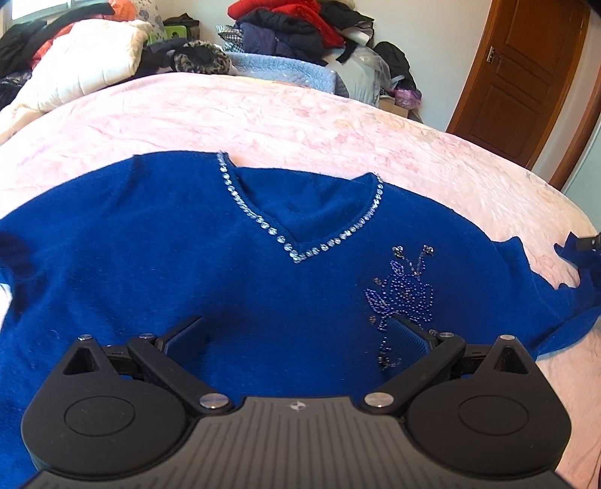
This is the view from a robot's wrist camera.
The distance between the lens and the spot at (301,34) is 45.1 inches.
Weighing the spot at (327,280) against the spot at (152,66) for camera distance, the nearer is the spot at (327,280).
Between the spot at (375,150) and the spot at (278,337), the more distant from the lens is the spot at (375,150).
